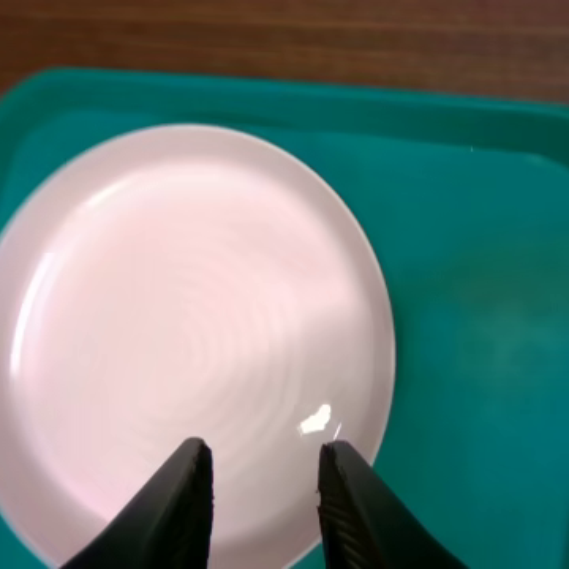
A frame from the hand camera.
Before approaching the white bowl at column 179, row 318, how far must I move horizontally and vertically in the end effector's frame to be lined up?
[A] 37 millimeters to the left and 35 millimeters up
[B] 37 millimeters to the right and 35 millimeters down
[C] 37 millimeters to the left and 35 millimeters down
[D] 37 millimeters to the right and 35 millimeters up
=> [C]
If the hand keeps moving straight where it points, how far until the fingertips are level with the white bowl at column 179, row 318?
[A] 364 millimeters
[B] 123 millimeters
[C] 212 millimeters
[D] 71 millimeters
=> [B]
